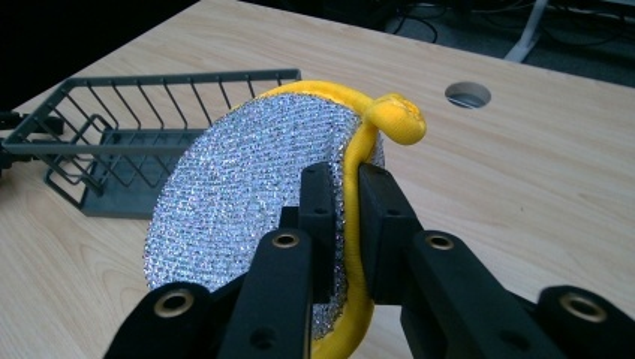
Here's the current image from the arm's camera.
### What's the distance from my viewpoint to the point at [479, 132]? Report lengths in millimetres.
340 millimetres

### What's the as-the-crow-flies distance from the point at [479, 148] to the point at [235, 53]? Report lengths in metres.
0.372 metres

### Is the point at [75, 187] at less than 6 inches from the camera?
No

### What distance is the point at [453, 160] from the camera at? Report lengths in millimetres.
322 millimetres

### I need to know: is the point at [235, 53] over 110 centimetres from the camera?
No

